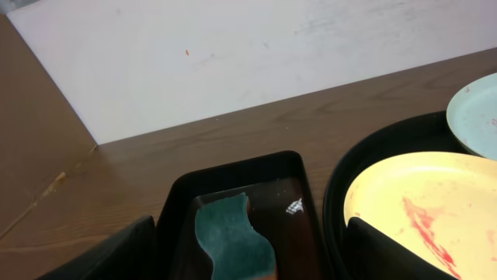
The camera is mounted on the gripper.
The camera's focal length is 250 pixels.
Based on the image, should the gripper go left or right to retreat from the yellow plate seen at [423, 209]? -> left
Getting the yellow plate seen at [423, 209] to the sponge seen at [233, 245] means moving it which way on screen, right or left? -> left
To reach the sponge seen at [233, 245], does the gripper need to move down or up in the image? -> down
